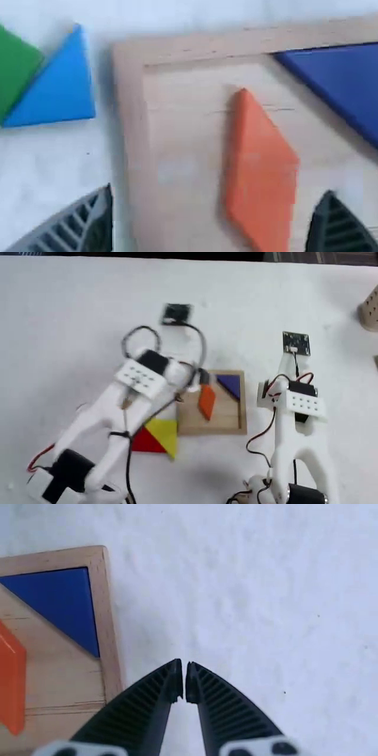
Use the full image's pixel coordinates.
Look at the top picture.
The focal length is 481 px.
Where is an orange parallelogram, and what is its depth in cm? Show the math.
Location: (262, 179)
Endpoints: (222, 179), (297, 185)
Apparent span = √((297 − 222)² + (185 − 179)²) = 75 px
Real span ≈ 3.0 cm
Distance from the camera = focal length × real span / apparent span = 481 × 3.0 / 75 = 19.2 cm
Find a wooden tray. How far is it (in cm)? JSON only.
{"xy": [127, 129], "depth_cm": 18.4}
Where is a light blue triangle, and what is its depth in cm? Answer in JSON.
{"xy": [56, 87], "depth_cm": 17.2}
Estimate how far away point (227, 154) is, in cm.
19.0
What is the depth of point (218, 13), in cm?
18.7
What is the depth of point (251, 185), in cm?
18.7
